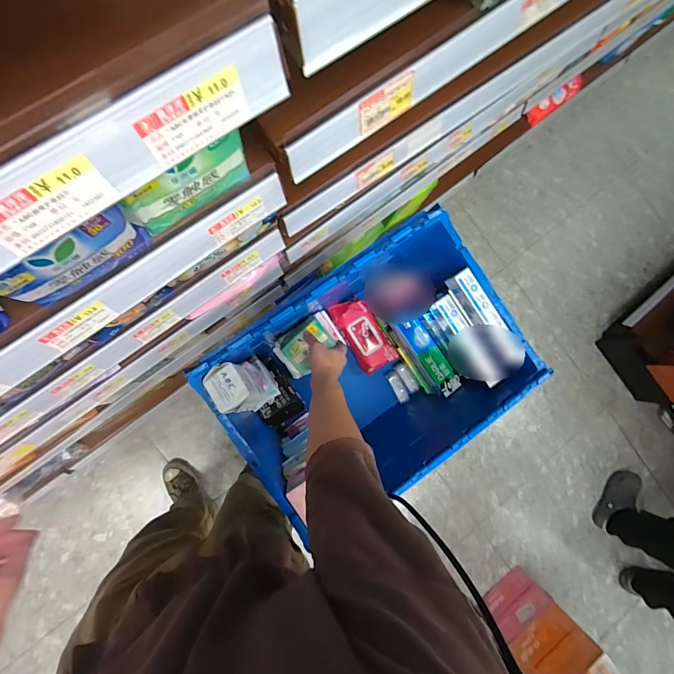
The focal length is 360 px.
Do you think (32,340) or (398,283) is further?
(398,283)

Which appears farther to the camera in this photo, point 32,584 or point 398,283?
point 32,584

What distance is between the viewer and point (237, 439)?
0.669 meters

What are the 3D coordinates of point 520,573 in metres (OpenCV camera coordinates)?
(0.832, 1.072, 1.647)

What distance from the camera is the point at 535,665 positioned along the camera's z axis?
127.6 cm

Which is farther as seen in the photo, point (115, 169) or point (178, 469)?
point (178, 469)

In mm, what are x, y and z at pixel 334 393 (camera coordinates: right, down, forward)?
(-4, 96, 616)

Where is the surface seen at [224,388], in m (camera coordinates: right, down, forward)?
(-0.199, 0.091, 0.644)

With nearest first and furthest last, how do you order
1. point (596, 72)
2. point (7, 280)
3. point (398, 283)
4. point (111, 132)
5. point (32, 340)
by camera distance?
point (111, 132), point (7, 280), point (32, 340), point (398, 283), point (596, 72)

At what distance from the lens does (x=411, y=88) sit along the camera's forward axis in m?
0.380

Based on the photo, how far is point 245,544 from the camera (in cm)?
56.4

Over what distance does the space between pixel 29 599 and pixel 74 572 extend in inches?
7.27

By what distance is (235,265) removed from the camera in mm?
540

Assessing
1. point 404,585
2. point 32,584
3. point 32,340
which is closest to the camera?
point 404,585

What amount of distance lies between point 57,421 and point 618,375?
2.191m

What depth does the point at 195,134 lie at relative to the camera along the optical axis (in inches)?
8.32

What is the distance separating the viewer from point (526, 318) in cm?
167.0

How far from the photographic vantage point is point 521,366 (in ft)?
2.510

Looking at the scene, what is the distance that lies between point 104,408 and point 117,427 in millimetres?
406

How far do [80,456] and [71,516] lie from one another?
0.380m

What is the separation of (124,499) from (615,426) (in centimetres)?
230.4

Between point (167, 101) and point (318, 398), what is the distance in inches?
19.19

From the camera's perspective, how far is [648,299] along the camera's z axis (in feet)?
5.555
